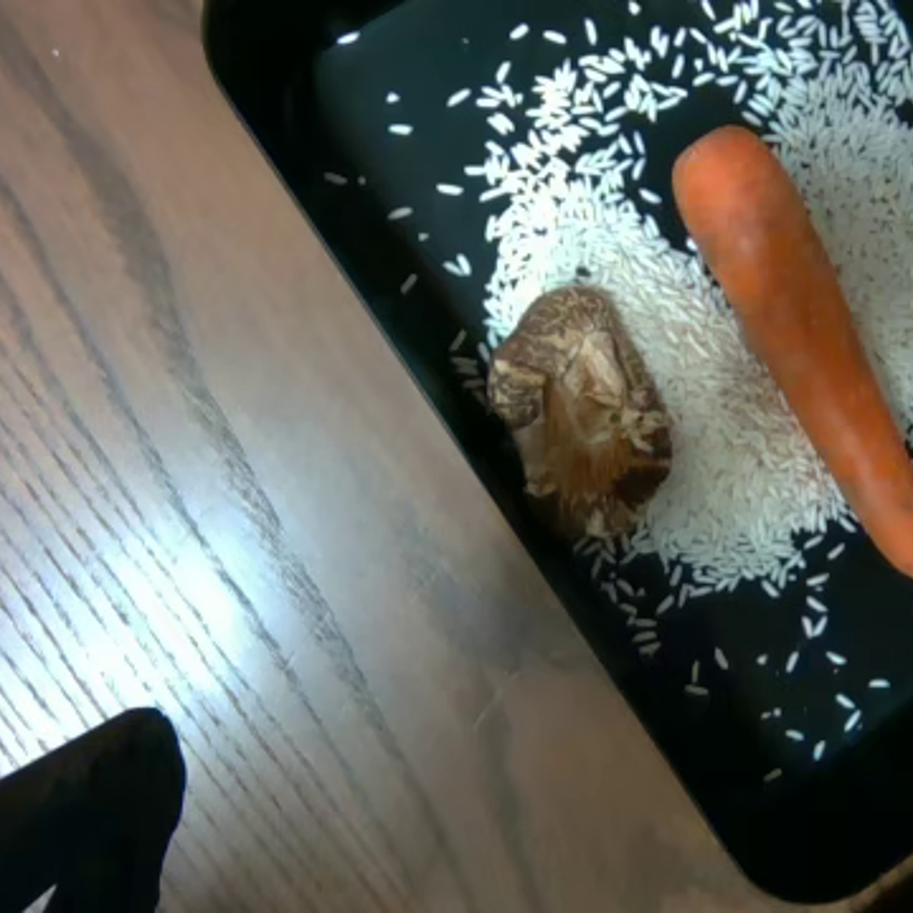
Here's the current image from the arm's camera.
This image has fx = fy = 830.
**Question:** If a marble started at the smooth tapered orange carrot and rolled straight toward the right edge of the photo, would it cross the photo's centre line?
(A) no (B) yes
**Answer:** (A)

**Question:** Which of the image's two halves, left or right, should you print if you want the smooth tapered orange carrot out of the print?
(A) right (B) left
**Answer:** (B)

